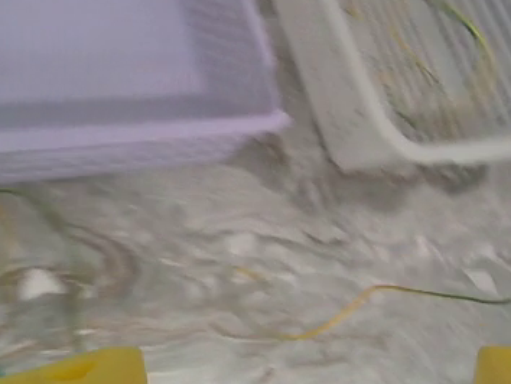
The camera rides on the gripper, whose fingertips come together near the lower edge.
Q1. Would the purple basket at 45,19 remain out ahead of the end effector after it moves 10 inches forward?
A1. yep

Q2. Is the gripper to the left of the purple basket at 45,19 in the image?
A2. nope

